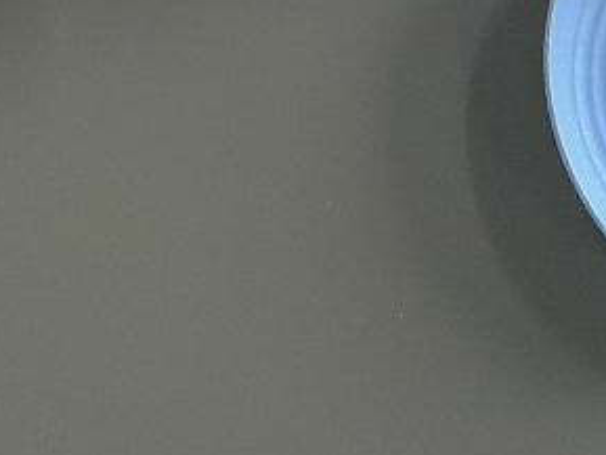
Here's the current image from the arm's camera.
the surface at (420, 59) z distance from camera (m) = 0.415
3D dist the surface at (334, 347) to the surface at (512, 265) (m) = 0.082
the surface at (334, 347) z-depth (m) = 0.405
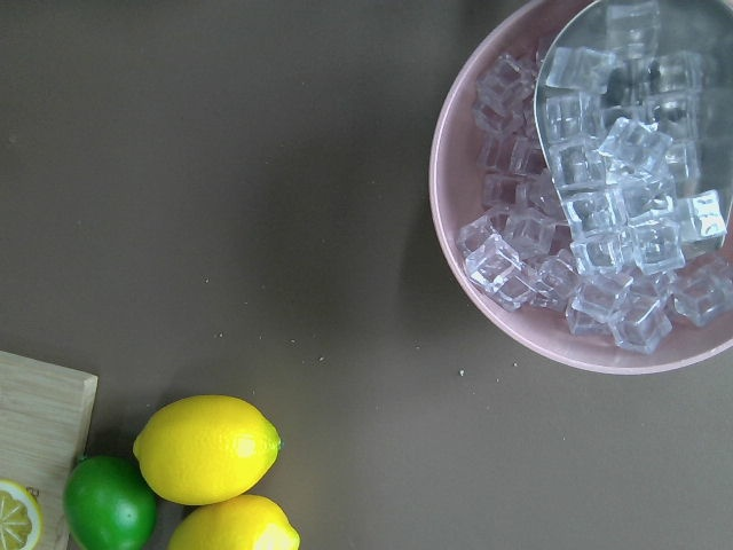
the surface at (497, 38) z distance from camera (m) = 0.266
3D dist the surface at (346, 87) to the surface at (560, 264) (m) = 0.186
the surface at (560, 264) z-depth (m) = 0.301
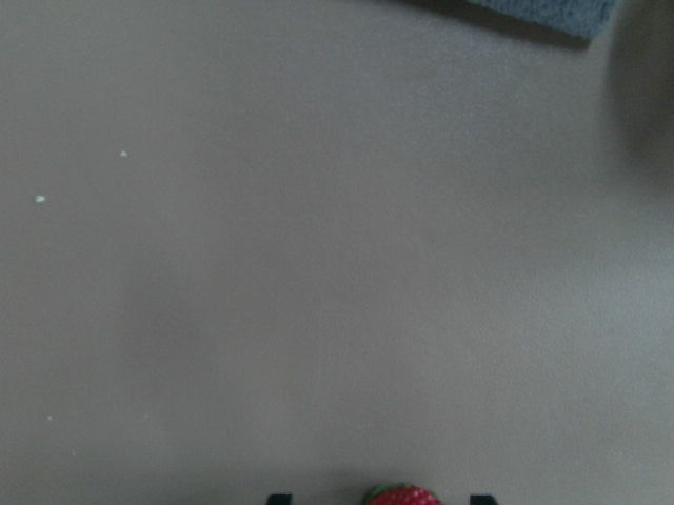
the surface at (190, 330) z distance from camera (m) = 0.161
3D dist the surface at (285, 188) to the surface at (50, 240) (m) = 0.081
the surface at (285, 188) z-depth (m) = 0.161
